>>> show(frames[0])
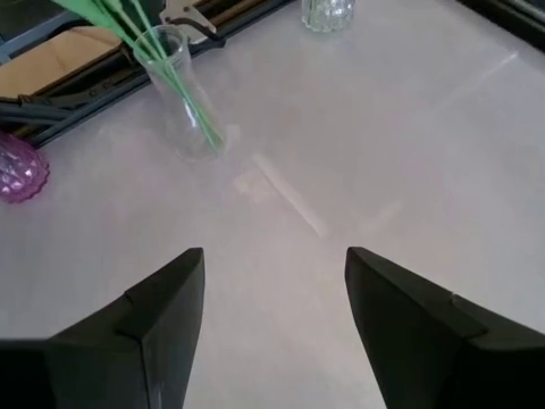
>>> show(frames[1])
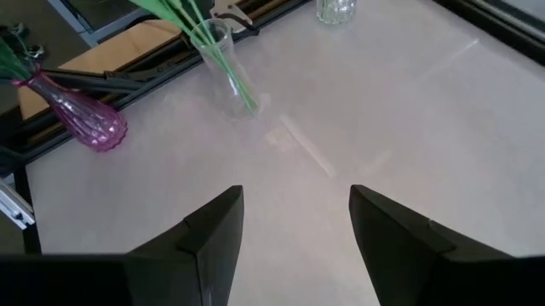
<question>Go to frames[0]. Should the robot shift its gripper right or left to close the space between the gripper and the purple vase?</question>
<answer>left</answer>
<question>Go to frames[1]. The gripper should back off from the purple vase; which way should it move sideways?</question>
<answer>right</answer>
